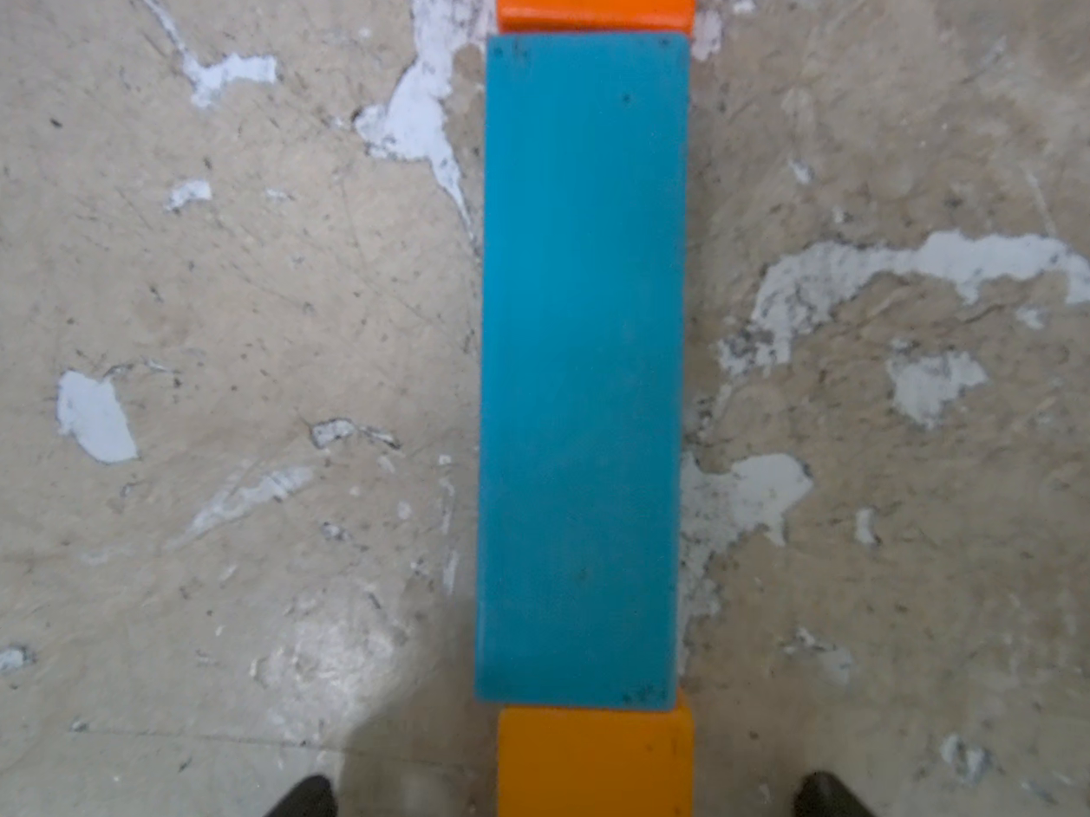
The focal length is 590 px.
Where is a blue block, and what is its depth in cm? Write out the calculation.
Position in the image: (587, 96)
Opposite edges: (482, 367), (680, 371)
Apparent size = sqrt((680 - 482)^2 + (371 - 367)^2) = 198 px
Actual size: about 2.9 cm
Distance = focal length * actual size / apparent size = 590 * 2.9 / 198 = 8.6 cm
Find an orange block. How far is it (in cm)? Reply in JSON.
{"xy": [593, 771], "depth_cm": 8.7}
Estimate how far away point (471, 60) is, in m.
0.099
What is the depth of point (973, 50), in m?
0.095
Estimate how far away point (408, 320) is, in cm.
10.0
